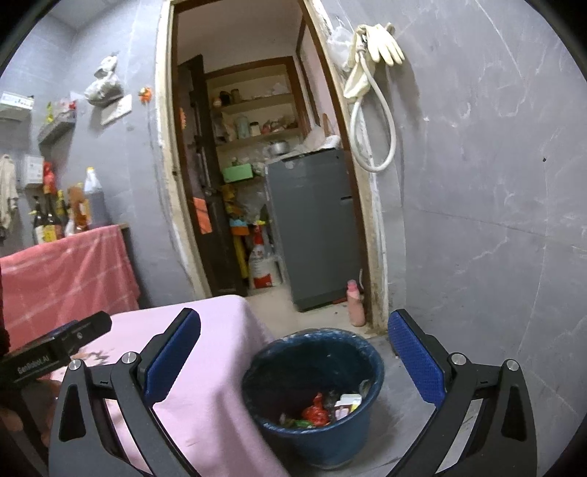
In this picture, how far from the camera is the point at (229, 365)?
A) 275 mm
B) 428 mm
A)
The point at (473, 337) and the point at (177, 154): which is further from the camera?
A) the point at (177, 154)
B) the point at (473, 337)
A)
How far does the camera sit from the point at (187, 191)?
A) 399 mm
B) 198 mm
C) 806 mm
C)
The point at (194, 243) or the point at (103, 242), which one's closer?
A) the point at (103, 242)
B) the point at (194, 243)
A)
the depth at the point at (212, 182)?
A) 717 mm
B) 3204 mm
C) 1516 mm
C)
